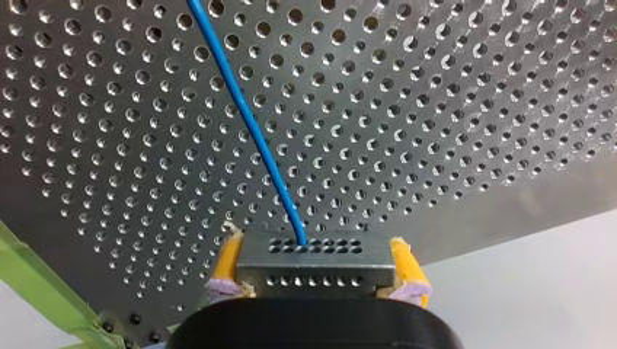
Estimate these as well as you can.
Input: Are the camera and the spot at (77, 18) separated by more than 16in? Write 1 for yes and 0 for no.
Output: 0
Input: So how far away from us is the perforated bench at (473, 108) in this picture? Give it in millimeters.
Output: 283mm
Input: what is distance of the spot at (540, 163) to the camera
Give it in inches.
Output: 12.3in
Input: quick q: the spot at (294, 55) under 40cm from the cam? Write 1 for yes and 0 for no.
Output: 1
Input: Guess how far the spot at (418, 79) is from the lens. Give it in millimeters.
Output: 270mm
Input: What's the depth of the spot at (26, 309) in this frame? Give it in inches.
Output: 14.8in
